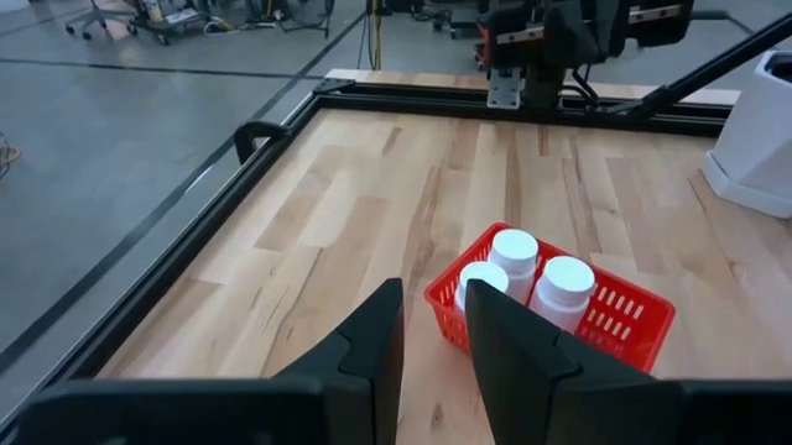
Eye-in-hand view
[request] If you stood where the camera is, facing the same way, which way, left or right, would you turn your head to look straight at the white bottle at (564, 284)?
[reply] Right
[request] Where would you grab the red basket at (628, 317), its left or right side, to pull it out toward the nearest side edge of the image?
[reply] Right
